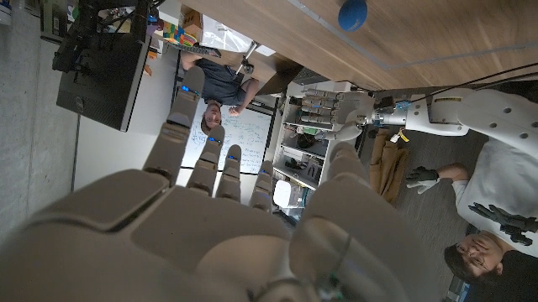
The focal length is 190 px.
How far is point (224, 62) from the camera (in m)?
1.245
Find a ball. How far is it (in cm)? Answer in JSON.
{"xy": [351, 13], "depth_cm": 37.4}
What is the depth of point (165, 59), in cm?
202.3
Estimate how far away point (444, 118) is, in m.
0.380
